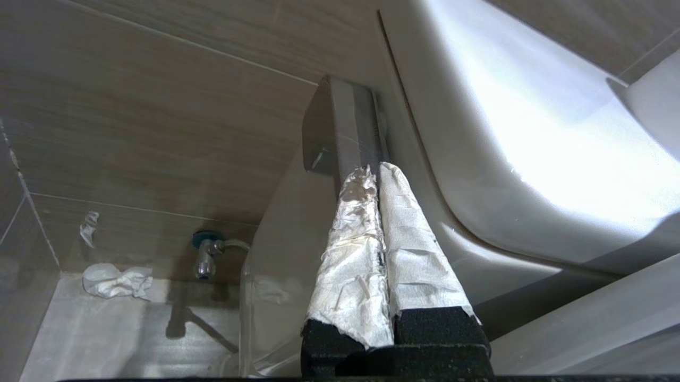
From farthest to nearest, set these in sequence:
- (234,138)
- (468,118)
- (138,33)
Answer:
(234,138) → (138,33) → (468,118)

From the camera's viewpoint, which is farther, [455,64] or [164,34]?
[164,34]

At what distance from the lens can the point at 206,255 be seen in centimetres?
58.5

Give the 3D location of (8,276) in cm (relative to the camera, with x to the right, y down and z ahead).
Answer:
(-43.7, 10.4, 44.6)

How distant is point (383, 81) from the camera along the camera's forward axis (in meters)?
0.17

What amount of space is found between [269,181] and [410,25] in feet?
1.23

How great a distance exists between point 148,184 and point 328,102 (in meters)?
0.42

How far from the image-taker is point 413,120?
14.8cm

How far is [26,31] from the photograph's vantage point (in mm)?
298

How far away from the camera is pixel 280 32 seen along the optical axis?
0.33 meters

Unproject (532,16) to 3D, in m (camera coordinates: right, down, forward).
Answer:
(0.191, -0.182, 0.341)

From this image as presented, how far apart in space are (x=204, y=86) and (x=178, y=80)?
0.03 meters

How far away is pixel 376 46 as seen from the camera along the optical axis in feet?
0.59

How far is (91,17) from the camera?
0.29 m

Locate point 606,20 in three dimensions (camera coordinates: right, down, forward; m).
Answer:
(0.280, -0.187, 0.359)

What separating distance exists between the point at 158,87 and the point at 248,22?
12.5 cm

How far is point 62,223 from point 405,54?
1.966 feet

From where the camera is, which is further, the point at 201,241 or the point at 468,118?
the point at 201,241

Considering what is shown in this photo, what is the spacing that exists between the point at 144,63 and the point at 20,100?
143 millimetres

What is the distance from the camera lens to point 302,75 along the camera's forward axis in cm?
36.7

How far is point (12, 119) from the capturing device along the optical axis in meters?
0.37

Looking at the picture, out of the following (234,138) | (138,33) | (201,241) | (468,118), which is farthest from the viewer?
(201,241)

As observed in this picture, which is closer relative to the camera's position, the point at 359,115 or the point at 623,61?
the point at 359,115
